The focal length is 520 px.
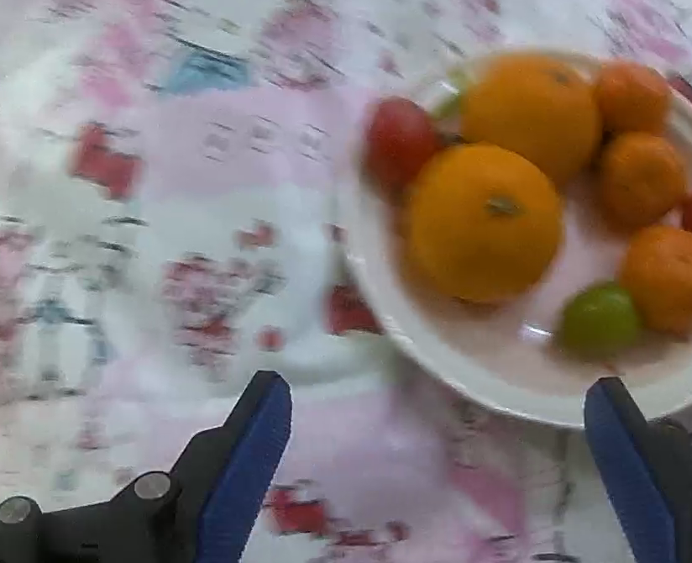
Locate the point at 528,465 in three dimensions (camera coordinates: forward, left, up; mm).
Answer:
(186, -69, -74)

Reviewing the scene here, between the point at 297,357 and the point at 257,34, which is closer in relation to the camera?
the point at 297,357

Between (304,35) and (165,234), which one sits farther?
(304,35)

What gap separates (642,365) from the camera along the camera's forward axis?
0.184 metres

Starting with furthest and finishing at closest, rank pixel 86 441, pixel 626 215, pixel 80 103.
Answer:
pixel 80 103 > pixel 626 215 > pixel 86 441

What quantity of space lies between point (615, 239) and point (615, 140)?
4.7 cm

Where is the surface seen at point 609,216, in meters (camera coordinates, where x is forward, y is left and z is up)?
(0.220, -0.123, 0.030)

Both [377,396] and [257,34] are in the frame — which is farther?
[257,34]

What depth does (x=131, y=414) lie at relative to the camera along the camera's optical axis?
19.5cm

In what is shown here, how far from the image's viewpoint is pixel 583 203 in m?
0.226

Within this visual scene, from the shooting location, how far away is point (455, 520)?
0.181 meters

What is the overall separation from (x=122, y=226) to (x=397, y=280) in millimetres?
128

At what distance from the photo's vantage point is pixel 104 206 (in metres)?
0.224

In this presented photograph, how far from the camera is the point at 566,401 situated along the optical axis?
171mm

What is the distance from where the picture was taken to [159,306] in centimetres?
21.4

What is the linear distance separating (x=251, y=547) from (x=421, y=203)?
0.145m

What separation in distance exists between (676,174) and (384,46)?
167 millimetres

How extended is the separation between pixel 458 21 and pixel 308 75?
0.304ft

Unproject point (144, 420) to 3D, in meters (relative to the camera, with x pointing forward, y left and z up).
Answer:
(0.195, 0.084, -0.056)

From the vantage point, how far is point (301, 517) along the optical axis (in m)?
0.180

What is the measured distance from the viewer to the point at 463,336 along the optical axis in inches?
7.89

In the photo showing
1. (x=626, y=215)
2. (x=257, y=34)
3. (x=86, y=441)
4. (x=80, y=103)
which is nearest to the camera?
(x=86, y=441)

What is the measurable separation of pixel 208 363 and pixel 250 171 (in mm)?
87
